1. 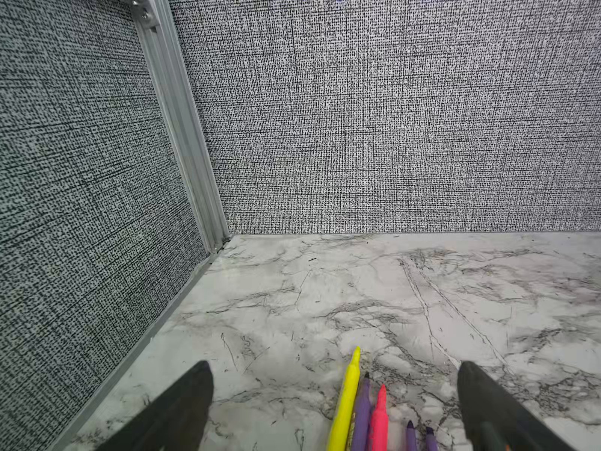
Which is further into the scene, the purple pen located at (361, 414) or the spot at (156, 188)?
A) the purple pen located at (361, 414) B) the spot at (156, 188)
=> B
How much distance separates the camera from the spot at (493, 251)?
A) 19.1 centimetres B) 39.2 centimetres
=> B
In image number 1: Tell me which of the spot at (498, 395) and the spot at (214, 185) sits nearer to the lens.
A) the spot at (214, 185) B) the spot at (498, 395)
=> B
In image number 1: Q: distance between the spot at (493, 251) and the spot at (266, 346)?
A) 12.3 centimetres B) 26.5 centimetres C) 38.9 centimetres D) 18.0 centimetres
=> C
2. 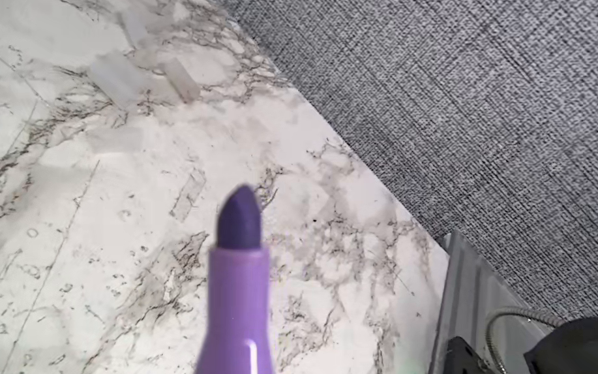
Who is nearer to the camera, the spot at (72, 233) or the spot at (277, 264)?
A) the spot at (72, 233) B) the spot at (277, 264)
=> A
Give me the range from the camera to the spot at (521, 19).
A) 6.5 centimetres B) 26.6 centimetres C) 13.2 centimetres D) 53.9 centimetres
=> D
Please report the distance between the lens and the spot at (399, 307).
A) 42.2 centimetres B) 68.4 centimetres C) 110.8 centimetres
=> A
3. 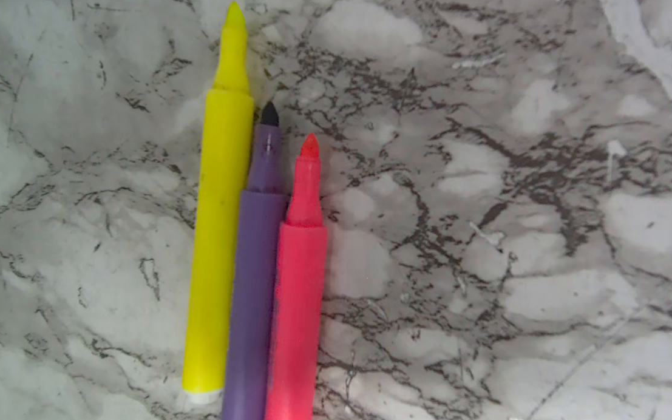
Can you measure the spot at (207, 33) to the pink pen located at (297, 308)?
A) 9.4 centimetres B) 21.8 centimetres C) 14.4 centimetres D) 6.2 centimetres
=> A
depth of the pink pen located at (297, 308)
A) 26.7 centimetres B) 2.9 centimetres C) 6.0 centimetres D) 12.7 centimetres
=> D
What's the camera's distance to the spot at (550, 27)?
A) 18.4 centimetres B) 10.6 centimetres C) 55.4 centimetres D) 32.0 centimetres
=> B
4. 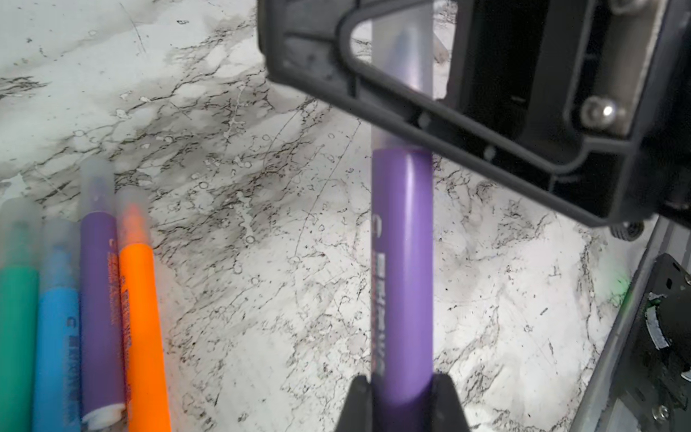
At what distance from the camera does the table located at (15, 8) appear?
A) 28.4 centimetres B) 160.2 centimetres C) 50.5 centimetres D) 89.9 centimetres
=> A
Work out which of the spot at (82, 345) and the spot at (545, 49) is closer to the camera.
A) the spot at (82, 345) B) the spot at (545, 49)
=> B
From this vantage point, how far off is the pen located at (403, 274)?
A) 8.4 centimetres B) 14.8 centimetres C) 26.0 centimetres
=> A
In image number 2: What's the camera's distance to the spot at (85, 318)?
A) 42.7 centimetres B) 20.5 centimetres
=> B
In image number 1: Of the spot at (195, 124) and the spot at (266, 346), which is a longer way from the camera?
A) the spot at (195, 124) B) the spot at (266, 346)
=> A
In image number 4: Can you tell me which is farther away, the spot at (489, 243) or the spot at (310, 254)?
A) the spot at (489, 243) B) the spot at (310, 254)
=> A
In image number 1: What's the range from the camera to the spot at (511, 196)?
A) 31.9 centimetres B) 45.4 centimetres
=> B
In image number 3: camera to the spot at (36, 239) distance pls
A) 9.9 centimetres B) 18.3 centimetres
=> B
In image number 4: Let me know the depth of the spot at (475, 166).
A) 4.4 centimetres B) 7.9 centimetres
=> B
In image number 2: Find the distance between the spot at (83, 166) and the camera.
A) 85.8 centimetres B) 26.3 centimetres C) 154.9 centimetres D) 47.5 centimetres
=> B
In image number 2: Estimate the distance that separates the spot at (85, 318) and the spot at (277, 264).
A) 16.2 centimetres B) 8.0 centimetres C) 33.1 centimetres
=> A
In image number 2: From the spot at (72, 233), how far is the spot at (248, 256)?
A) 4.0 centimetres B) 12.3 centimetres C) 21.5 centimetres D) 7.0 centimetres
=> C
